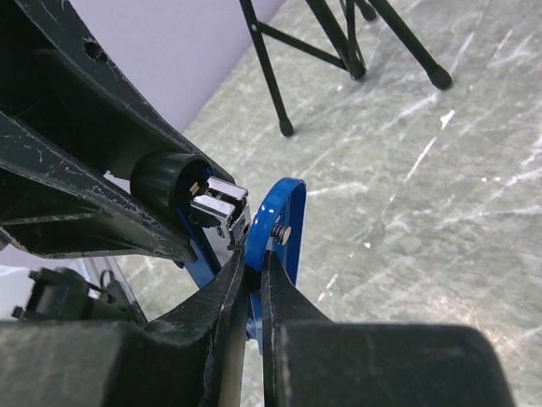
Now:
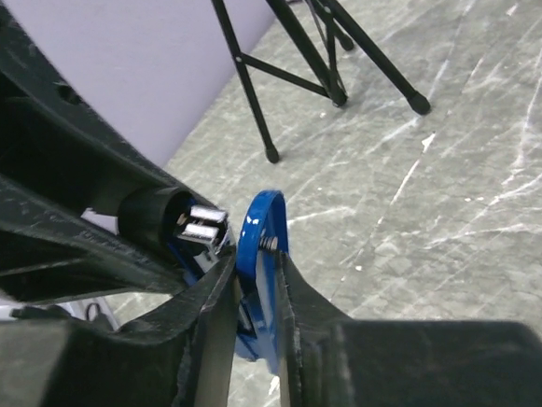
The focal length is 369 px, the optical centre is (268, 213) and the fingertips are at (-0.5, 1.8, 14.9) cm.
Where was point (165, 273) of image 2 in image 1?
[172, 236]
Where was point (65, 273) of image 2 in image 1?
[77, 229]
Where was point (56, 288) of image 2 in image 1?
[68, 243]
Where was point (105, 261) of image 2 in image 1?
[115, 219]
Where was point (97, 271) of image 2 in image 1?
[107, 229]
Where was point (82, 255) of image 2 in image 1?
[93, 210]
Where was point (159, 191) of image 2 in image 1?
[176, 156]
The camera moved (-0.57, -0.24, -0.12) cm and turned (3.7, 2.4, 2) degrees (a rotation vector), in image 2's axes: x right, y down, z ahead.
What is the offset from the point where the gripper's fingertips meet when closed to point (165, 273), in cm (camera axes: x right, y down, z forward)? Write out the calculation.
Same point in image 1: (172, 236)
Lens distortion: small
Corrected for the turn = (172, 236) rotated by (-3.7, -2.4, -2) degrees = (156, 264)
Parallax in x = 156 - 165 = -9 px, too small to triangulate
Depth by eye: about 14.2 cm
Right of the camera = (x - centre x) * depth / focal length = (165 - 268) * 14.2 / 369 = -4.0 cm
Down from the camera = (y - centre y) * depth / focal length = (273 - 213) * 14.2 / 369 = 2.3 cm
Offset = (right, down, depth) - fingertips = (-4.0, 2.3, 14.2) - (-0.5, 1.8, 14.9) = (-3.5, 0.5, -0.7) cm
Between the fingers? maybe
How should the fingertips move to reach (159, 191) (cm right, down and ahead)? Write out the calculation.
Same point in image 1: (176, 156)
Lens distortion: small
Corrected for the turn = (176, 156) rotated by (-3.7, -2.4, -2) degrees = (159, 183)
Parallax in y = 183 - 191 = -8 px, too small to triangulate
Depth by eye: about 14.8 cm
Right of the camera = (x - centre x) * depth / focal length = (159 - 268) * 14.8 / 369 = -4.4 cm
Down from the camera = (y - centre y) * depth / focal length = (191 - 213) * 14.8 / 369 = -0.9 cm
Offset = (right, down, depth) - fingertips = (-4.4, -0.9, 14.8) - (-0.5, 1.8, 14.9) = (-3.9, -2.7, -0.1) cm
Between the fingers? no
